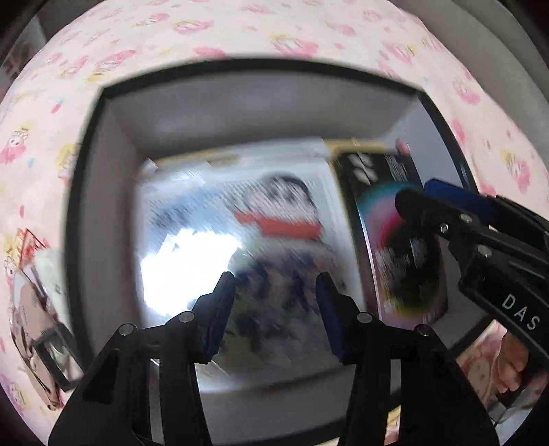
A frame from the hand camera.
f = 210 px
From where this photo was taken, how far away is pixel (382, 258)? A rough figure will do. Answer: 15cm
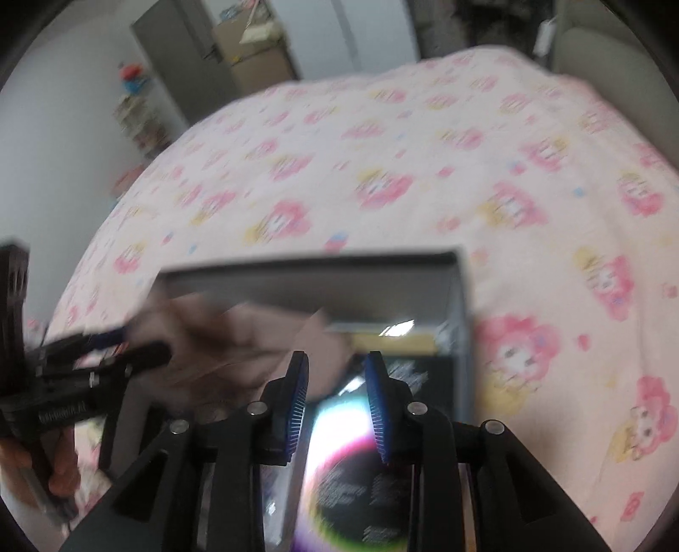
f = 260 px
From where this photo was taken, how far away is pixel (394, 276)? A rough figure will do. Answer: 19cm
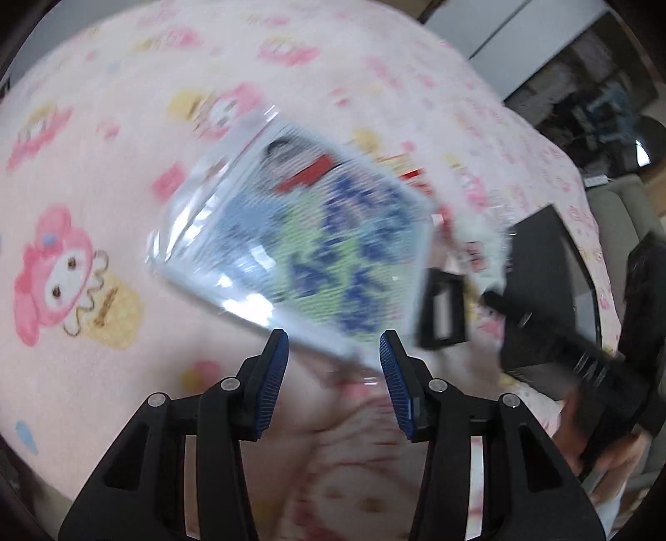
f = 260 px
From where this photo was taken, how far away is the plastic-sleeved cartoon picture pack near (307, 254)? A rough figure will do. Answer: 17cm
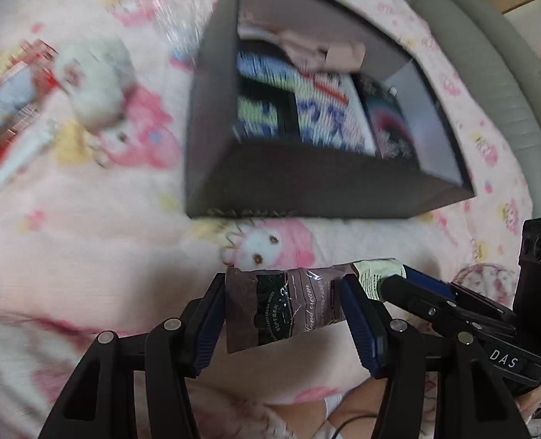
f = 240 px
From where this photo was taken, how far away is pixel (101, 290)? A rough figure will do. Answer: 12cm
